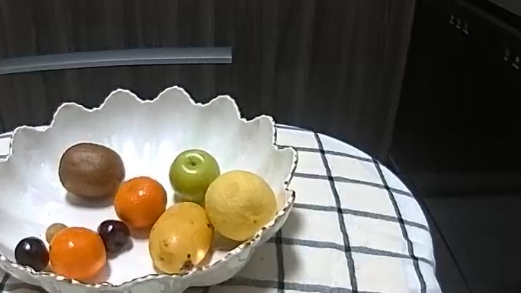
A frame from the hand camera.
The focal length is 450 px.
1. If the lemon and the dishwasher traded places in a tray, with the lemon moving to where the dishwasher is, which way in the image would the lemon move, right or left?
Right.
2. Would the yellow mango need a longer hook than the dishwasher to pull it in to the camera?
No.
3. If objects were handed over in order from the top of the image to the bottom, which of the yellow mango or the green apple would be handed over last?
The yellow mango.
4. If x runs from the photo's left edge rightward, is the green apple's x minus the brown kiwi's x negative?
No.
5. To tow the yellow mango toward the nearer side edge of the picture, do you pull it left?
Yes.
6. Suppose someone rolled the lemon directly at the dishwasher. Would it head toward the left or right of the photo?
Right.
